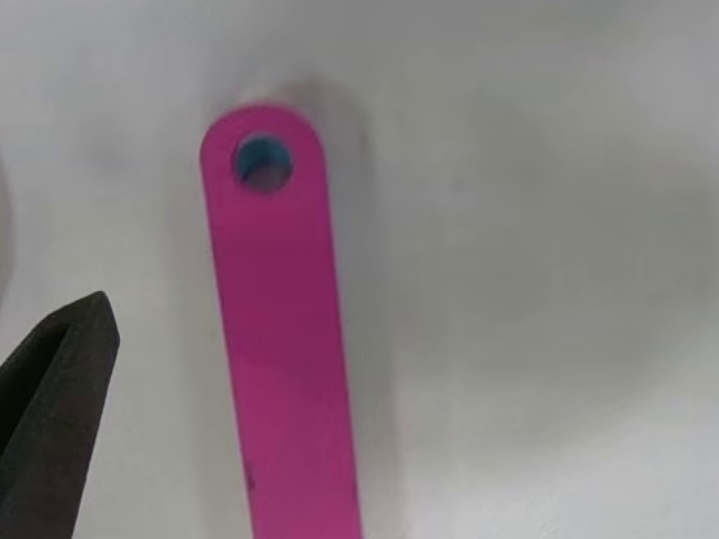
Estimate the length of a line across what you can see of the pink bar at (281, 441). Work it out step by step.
Physical size ≈ 2.0 cm
Opposite edges: (240, 447), (354, 432)
Size in the image = √((354 - 240)² + (447 - 432)²) = 115 px
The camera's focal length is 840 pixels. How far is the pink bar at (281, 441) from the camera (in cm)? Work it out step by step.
Distance = focal length × physical size / size in the image = 840 × 2.0 / 115 = 14.6 cm
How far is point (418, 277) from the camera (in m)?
0.151
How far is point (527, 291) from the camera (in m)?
0.154
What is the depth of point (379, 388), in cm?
15.7
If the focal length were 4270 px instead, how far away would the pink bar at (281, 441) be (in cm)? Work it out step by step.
Distance = focal length × physical size / size in the image = 4270 × 2.0 / 115 = 74.3 cm
